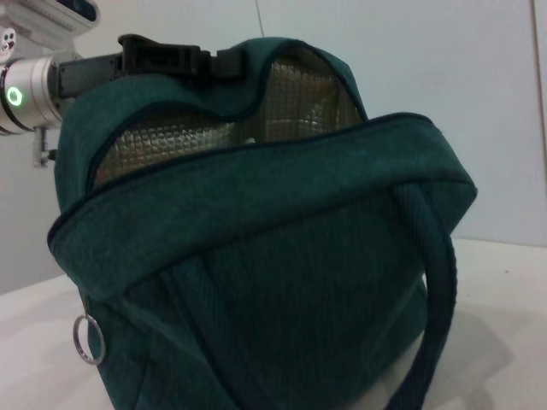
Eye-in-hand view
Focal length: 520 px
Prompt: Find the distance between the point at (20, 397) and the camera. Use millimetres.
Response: Roughly 436 mm from the viewpoint.

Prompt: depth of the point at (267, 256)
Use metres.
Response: Roughly 0.248 m.

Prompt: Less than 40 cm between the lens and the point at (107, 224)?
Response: yes

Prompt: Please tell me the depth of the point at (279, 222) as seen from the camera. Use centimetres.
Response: About 24.5 cm from the camera.

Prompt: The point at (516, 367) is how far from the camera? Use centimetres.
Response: That's 32.6 cm.

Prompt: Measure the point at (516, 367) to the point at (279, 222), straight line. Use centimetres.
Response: That's roughly 19.3 cm.

